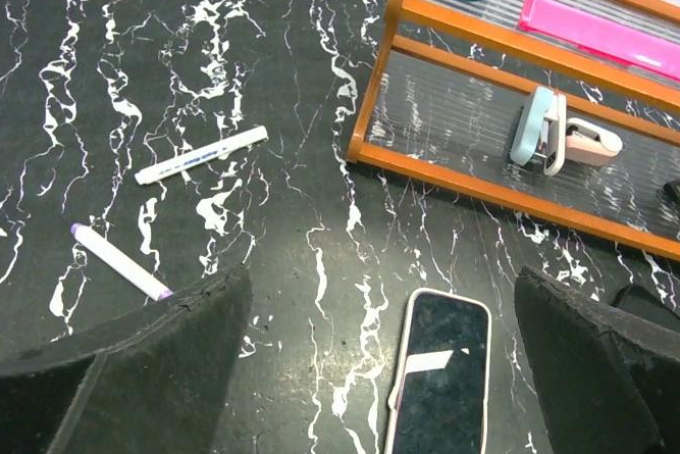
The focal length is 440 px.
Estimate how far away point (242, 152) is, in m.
0.42
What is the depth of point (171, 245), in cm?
36.6
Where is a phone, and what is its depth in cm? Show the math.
Location: (436, 400)
Edge pixels: (396, 373), (487, 380)
Apparent span = sqrt((487 - 396)^2 + (380 - 373)^2) = 91 px
Real span ≈ 7.6 cm
Distance = focal length * real span / apparent span = 440 * 7.6 / 91 = 36.7 cm
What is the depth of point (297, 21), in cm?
52.1
